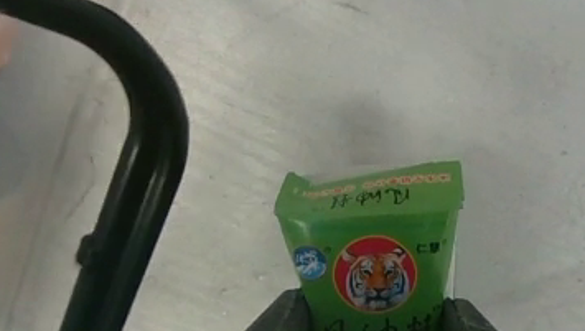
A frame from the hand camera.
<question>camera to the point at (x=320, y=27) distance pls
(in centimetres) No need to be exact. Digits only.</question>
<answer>16</answer>
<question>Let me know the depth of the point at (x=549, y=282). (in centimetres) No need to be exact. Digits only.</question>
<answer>17</answer>
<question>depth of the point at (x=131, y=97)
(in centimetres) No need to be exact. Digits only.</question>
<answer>9</answer>
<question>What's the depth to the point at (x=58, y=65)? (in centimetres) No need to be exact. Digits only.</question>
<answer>17</answer>
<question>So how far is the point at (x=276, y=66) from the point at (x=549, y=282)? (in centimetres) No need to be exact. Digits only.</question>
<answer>8</answer>
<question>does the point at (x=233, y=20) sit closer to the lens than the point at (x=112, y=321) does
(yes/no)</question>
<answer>no</answer>
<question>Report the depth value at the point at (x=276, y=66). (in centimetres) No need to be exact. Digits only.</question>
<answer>16</answer>
